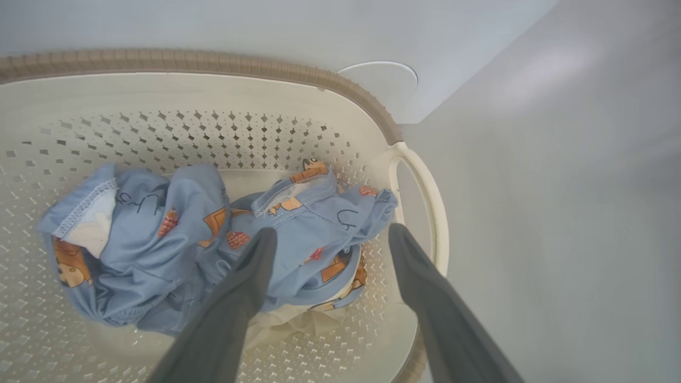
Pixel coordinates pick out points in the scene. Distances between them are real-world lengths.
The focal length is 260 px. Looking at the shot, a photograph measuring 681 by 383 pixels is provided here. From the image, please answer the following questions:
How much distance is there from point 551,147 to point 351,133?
1.486 feet

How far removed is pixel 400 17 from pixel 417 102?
131 millimetres

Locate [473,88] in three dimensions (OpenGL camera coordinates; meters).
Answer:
(0.222, 0.198, -0.434)

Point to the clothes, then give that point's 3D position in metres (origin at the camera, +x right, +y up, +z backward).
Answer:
(175, 223), at (-0.117, -0.013, -0.183)

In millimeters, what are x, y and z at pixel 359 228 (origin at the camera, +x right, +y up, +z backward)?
(14, -17, -194)

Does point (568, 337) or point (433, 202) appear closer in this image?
point (433, 202)

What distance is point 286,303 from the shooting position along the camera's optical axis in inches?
8.50

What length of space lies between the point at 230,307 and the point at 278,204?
0.367 ft

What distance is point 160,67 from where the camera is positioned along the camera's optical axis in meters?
0.158

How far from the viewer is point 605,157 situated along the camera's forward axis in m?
0.512

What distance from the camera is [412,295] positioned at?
3.13 inches

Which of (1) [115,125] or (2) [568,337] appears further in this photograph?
(2) [568,337]

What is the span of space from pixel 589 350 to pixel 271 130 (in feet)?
1.814

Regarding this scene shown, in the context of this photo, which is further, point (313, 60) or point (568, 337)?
point (568, 337)

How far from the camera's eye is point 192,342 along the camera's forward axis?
0.197ft

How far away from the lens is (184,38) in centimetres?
15.2

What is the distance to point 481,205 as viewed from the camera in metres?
0.385

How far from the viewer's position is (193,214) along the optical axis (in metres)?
0.187
